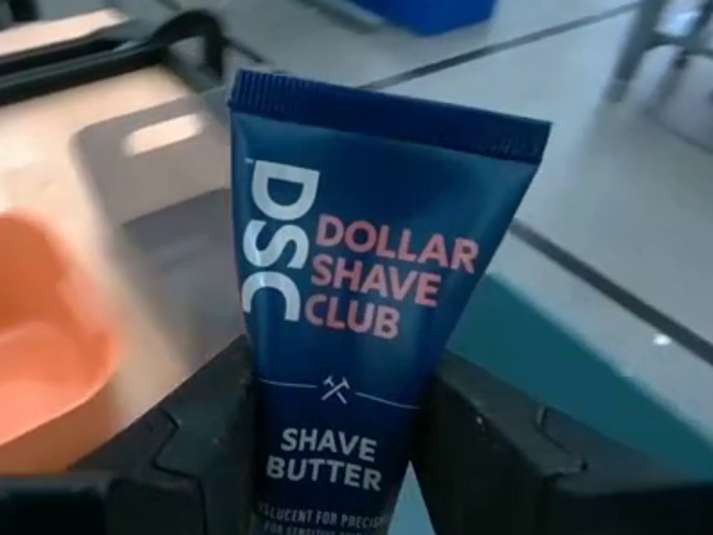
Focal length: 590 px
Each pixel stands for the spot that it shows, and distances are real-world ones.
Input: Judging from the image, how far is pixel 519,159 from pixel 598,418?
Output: 9.7 inches
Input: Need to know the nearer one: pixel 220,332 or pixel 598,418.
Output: pixel 598,418
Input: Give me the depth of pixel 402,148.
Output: 3.0 inches
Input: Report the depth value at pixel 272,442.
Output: 3.2 inches
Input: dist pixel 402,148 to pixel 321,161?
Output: 0.4 inches
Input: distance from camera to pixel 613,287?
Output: 65.2 inches
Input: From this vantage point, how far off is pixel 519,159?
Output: 3.1 inches
